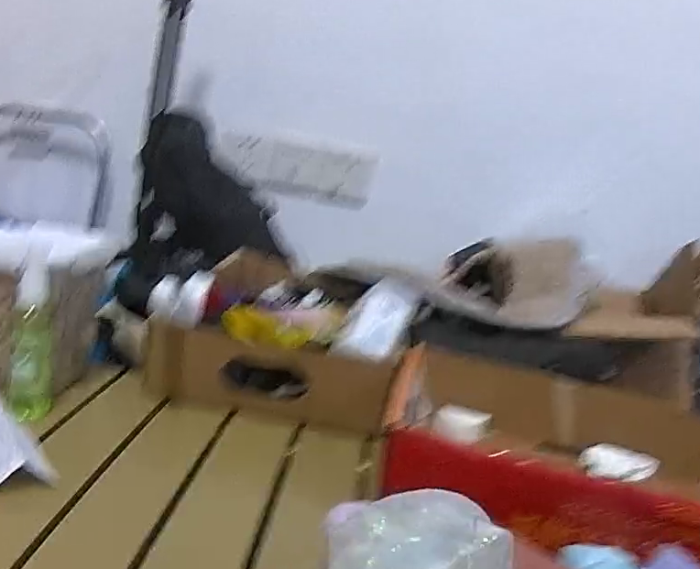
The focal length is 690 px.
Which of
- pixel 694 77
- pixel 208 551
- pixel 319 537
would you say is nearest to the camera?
pixel 208 551

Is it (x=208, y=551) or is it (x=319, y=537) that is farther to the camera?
(x=319, y=537)

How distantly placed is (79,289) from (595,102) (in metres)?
0.89

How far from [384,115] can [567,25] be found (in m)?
0.35

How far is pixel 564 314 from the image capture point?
729 mm

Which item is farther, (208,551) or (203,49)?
(203,49)

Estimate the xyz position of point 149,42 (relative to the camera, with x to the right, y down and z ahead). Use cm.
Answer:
(-35.3, -43.6, 112.3)

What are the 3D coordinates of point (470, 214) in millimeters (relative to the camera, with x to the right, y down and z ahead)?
(198, -120, 1135)

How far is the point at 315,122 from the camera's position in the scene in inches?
44.61

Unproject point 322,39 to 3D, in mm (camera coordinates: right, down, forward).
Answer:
(-53, -416, 1109)

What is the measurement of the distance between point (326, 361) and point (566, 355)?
24.7cm

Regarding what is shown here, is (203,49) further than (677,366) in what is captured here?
Yes

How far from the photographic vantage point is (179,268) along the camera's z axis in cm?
83.8

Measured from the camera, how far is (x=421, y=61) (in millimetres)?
1103

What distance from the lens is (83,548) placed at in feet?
1.10

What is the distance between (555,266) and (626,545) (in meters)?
0.52

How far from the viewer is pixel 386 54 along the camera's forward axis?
1.10 metres

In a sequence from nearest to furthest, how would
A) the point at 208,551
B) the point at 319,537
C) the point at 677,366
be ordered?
1. the point at 208,551
2. the point at 319,537
3. the point at 677,366

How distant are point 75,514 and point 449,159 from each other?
2.926 feet

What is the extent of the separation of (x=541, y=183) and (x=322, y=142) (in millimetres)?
368

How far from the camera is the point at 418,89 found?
111.0 centimetres

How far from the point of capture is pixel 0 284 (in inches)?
19.08

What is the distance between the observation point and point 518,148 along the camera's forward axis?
1.11 m
